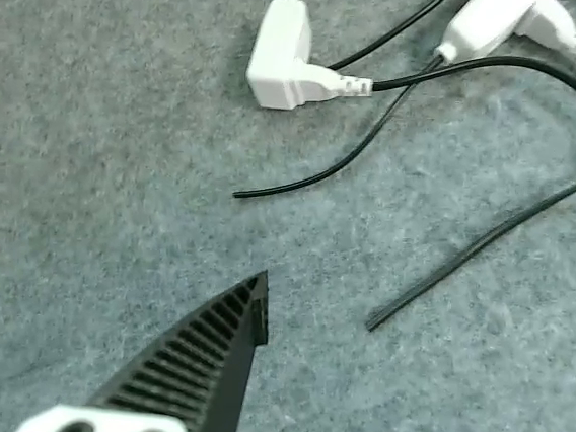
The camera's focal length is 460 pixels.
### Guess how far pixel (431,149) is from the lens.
roughly 22.6 cm

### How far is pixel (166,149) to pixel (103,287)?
roughly 8.1 cm

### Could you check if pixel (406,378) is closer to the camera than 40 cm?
yes

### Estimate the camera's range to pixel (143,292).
roughly 23.7 cm

